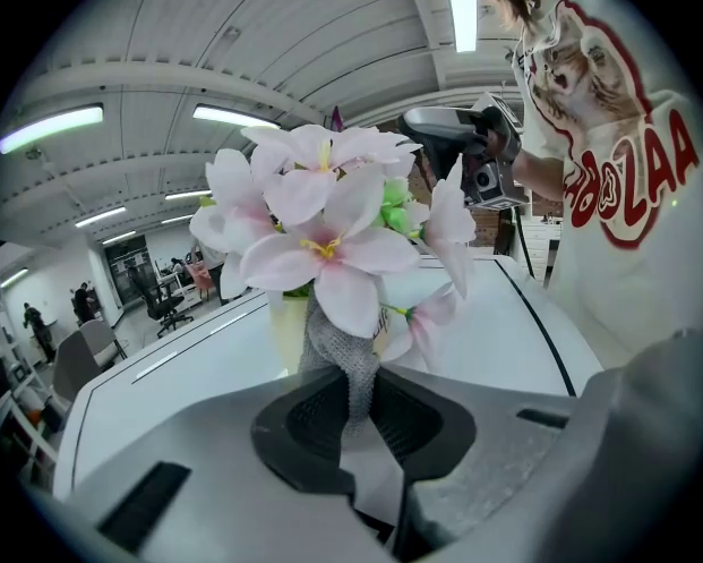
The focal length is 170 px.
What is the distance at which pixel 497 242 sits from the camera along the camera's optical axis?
208.7cm

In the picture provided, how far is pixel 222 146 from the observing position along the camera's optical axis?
2.33m

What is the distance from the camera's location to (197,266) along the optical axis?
10.862 feet

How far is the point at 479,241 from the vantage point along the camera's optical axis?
7.805 ft

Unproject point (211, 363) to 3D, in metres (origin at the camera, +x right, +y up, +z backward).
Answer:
(-0.191, -0.111, -0.183)

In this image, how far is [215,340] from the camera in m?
0.23

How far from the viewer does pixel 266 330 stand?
0.25 meters

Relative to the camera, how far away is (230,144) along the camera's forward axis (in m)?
2.37

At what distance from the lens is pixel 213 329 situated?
264 millimetres

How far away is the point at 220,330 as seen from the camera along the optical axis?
25.8cm
